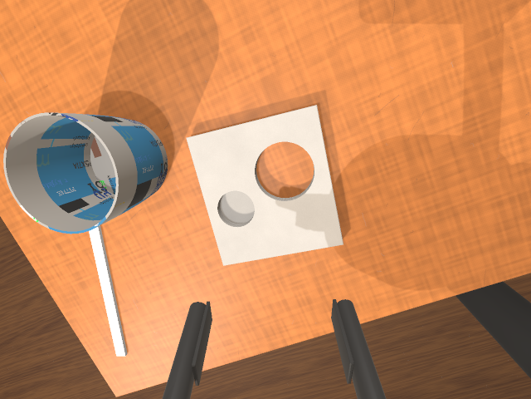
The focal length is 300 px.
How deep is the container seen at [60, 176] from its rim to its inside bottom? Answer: About 8.0 cm
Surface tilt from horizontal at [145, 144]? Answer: About 88°
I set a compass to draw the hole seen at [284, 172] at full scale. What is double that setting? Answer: About 5.1 cm
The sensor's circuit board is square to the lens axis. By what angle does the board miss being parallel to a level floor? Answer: About 16°
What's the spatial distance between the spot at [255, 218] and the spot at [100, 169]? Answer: About 15.3 cm
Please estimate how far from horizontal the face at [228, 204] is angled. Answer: About 0°
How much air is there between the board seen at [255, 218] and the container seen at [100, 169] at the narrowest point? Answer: About 2.5 cm
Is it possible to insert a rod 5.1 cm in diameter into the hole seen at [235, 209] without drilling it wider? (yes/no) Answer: No
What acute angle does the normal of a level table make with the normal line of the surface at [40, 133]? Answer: About 90°
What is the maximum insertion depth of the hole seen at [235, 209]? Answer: About 0.9 cm
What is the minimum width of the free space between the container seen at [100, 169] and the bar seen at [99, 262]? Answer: About 0.7 cm
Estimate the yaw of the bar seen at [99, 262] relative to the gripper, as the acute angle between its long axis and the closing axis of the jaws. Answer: About 87°
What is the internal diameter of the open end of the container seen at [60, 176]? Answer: About 7.7 cm
